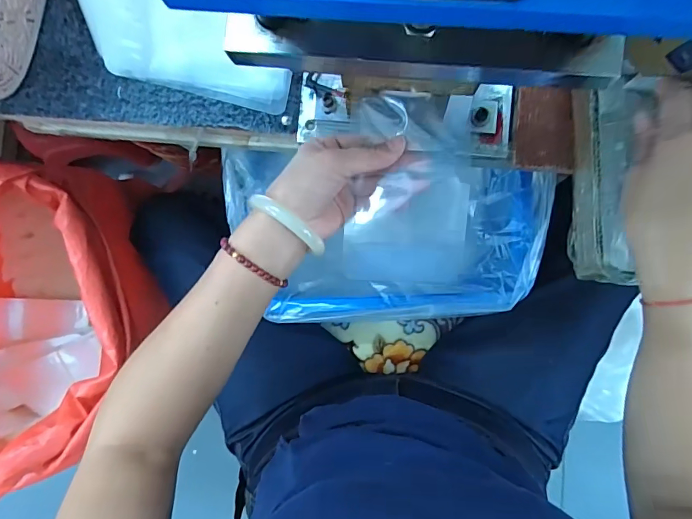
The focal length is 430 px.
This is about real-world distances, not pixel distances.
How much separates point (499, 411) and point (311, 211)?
360 millimetres

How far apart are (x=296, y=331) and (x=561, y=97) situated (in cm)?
42.7

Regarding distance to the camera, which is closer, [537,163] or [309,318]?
[537,163]

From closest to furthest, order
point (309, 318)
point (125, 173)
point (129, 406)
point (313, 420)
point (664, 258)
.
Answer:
point (664, 258), point (129, 406), point (313, 420), point (309, 318), point (125, 173)

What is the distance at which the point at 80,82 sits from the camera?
16.57 inches

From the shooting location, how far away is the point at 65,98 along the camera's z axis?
1.380 feet

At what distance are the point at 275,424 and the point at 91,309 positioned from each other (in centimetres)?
26.2

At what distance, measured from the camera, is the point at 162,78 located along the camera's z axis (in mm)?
414

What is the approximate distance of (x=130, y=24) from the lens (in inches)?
15.32

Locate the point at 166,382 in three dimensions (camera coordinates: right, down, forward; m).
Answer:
(-0.133, 0.091, 0.320)

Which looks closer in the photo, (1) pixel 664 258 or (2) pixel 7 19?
(1) pixel 664 258

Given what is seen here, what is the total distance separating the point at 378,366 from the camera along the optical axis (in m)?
0.62

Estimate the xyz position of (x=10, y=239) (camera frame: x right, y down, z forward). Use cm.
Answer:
(-56.0, -3.3, 71.7)

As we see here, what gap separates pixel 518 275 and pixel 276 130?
1.084 feet

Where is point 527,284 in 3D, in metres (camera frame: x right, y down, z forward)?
(0.217, 0.030, 0.516)

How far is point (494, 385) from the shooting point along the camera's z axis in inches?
20.97

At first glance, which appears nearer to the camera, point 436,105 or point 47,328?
point 436,105

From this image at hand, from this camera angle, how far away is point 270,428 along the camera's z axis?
529 mm

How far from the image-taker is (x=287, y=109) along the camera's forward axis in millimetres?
413

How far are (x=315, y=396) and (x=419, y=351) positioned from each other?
0.18 m

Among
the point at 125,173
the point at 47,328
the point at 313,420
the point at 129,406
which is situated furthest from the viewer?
the point at 125,173

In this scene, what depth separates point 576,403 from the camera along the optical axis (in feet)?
1.78

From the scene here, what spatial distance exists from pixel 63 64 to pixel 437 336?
0.55 m
